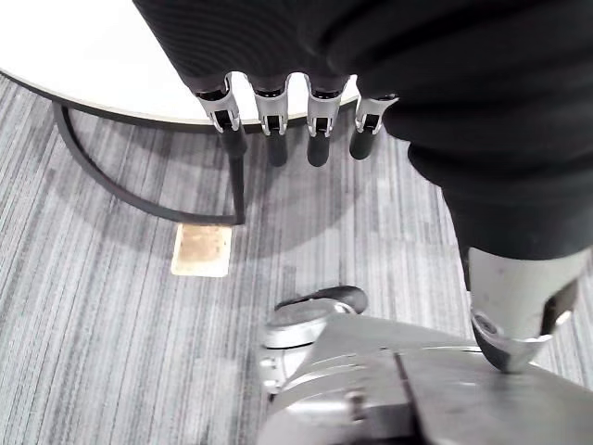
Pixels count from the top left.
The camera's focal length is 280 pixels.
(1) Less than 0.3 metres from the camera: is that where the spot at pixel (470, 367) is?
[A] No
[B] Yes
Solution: [B]
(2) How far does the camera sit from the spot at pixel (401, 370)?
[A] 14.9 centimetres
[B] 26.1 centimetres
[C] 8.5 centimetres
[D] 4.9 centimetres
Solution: [A]
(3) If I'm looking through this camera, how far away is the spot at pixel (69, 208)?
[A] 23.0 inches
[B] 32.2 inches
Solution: [A]
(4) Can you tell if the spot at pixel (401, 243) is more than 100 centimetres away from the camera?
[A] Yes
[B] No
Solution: [B]
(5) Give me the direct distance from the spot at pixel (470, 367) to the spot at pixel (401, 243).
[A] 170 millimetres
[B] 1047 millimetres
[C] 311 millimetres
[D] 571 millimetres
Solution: [D]
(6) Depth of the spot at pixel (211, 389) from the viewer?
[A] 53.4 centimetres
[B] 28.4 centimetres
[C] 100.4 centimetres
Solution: [A]
